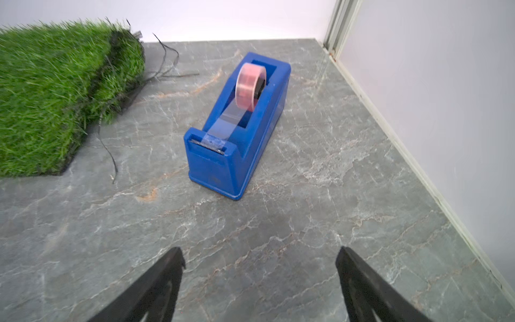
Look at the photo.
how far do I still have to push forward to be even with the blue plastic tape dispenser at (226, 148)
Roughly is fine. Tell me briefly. About 7 centimetres, forward only.
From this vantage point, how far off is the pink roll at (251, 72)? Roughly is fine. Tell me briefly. It's roughly 18 centimetres from the lens.
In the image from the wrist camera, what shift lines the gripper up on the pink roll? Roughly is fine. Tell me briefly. Correction is 1 centimetre to the left and 8 centimetres up.
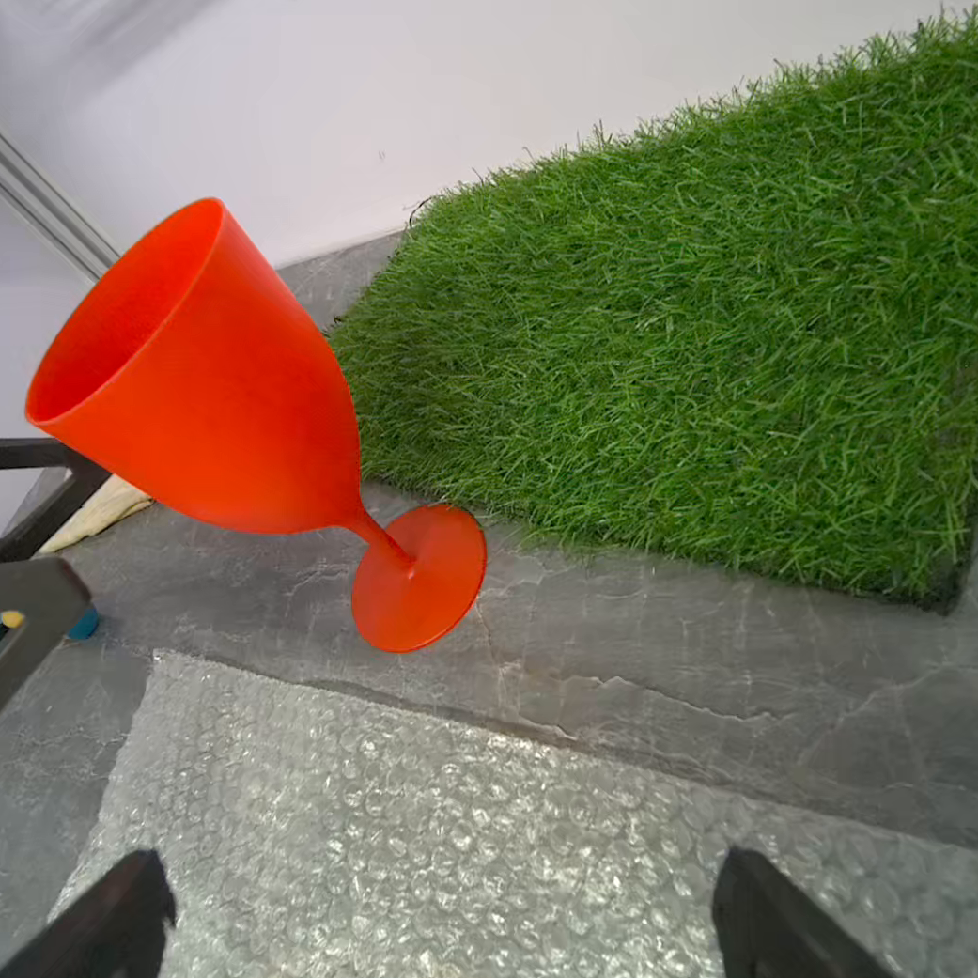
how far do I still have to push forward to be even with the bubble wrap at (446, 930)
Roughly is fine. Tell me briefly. About 8 centimetres, forward only.
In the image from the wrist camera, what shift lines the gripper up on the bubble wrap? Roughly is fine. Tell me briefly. Correction is 0 centimetres to the right and 12 centimetres down.
